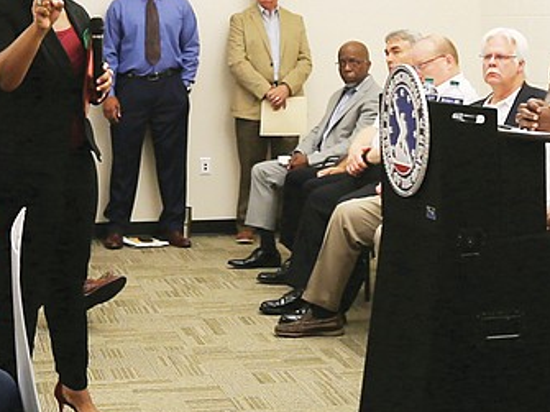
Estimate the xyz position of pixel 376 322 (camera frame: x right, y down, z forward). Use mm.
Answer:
(297, 341, 4096)

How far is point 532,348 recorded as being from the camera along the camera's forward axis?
12.5 ft

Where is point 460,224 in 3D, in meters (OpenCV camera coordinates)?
(0.49, 0.05, 3.72)

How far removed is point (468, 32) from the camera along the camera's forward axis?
30.0 ft

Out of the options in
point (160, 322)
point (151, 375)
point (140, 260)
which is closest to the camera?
point (151, 375)

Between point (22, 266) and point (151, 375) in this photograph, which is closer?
point (22, 266)

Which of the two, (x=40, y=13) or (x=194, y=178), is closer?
(x=40, y=13)

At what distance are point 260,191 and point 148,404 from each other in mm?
2727

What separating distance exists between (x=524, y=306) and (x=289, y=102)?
15.9 ft

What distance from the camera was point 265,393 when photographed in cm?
498

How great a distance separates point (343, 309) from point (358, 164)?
0.78 meters

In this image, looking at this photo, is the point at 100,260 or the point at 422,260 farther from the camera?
the point at 100,260

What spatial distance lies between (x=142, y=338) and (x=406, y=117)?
2.32 meters

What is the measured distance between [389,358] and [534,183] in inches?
25.9

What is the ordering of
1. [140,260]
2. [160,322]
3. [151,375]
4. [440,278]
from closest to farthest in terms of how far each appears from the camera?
[440,278] → [151,375] → [160,322] → [140,260]

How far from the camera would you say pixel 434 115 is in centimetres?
369

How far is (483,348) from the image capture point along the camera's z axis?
12.4 feet

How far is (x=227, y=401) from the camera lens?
16.0ft

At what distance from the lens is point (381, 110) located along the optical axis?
411 centimetres

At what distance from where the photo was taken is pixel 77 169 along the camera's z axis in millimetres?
4078

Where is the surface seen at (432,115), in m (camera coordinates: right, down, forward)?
(0.41, -0.24, 3.69)

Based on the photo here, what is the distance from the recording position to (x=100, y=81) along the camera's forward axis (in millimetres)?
4025

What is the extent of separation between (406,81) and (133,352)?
2195 millimetres
